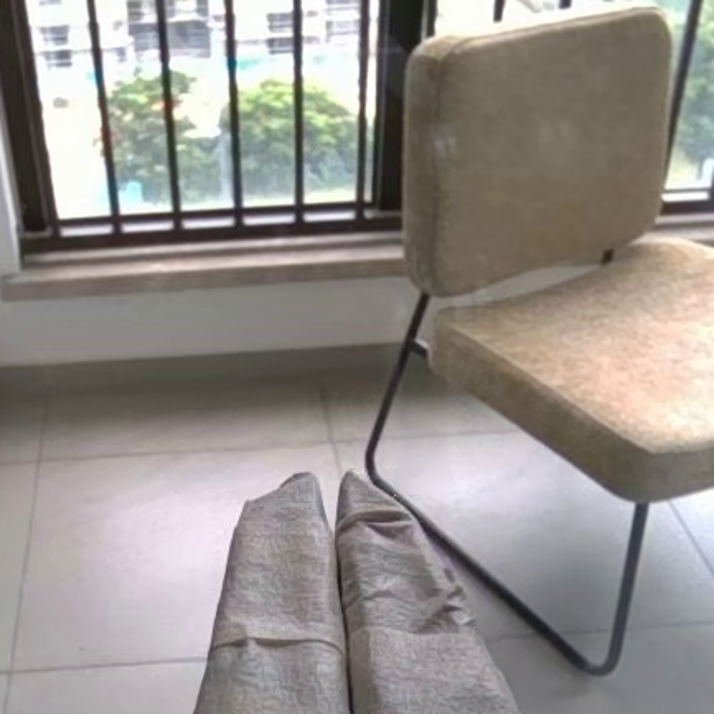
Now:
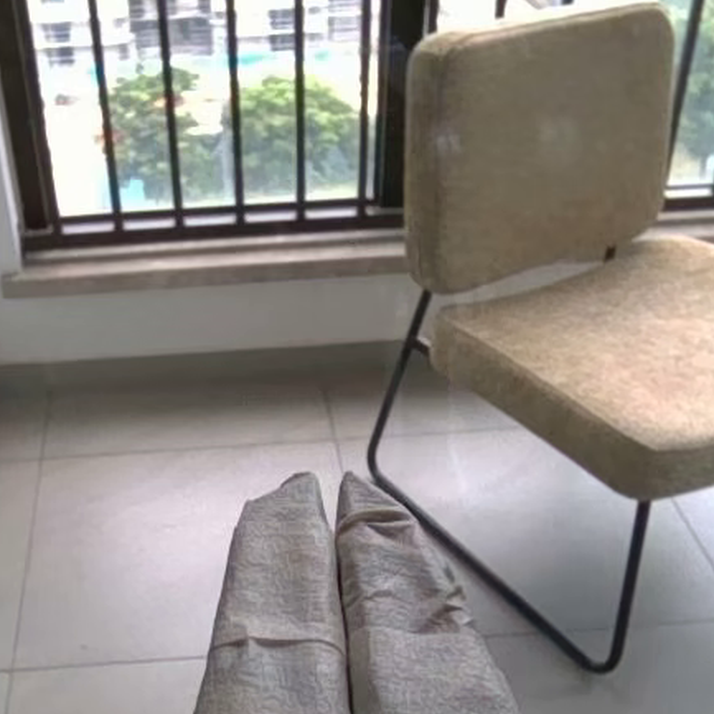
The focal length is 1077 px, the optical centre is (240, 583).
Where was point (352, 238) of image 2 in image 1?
[350, 240]
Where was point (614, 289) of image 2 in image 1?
[611, 292]
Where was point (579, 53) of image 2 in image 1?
[577, 57]
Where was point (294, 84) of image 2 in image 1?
[292, 88]
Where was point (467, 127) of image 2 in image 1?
[465, 130]
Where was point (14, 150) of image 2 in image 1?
[12, 153]
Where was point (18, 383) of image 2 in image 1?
[17, 385]
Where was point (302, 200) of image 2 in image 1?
[300, 203]
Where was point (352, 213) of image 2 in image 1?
[350, 216]
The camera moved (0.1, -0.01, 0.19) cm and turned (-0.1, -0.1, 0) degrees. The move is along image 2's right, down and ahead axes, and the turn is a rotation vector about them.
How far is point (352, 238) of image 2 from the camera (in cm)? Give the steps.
In image 1: (350, 240)
Lens distortion: small
Without the rotation = (350, 240) rotated by (0.1, 0.1, 0) degrees = (352, 238)
Shift in x = 352 - 352 = 0 px, too small to triangulate
Depth by eye ≈ 236.2 cm
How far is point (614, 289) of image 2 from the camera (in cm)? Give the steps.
In image 1: (611, 292)
Lens distortion: small
Without the rotation = (611, 292) rotated by (0.1, 0.1, 0) degrees = (613, 290)
Shift in x = 613 - 614 = -1 px, too small to triangulate
Depth by eye ≈ 184.2 cm
